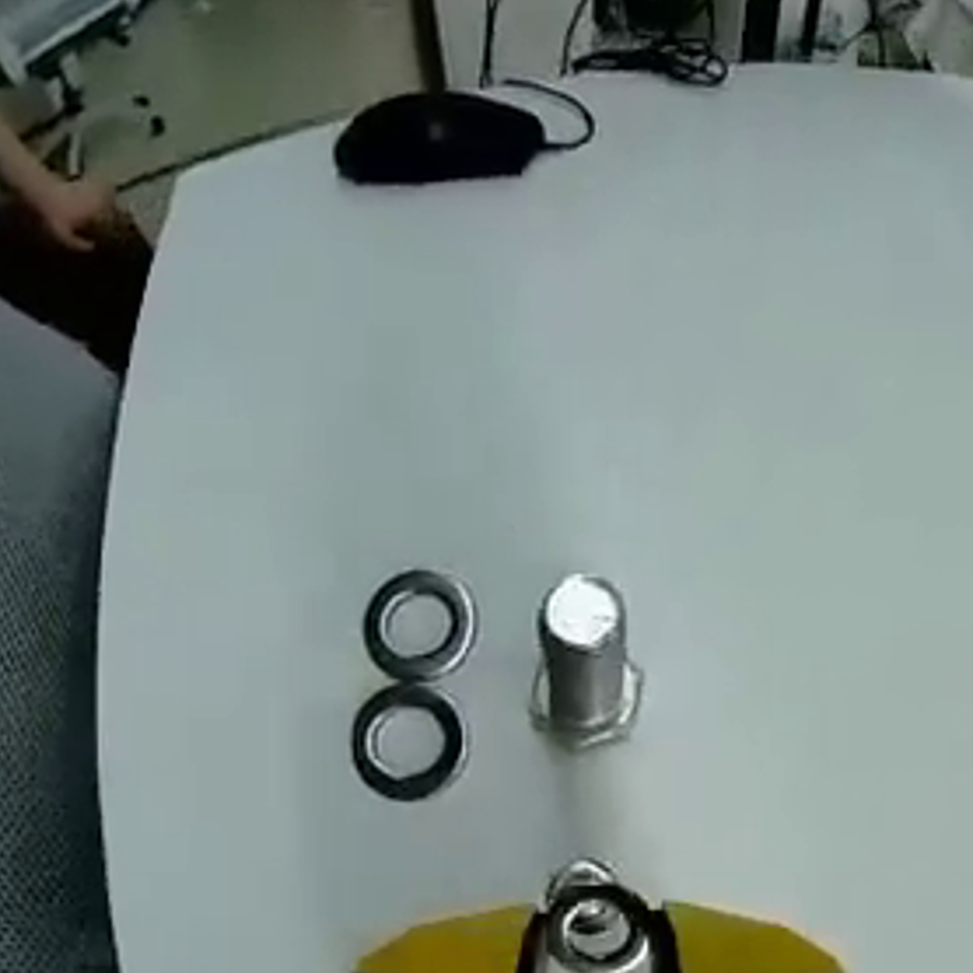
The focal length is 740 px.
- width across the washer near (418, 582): 3.5 cm
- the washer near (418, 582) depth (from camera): 23.5 cm
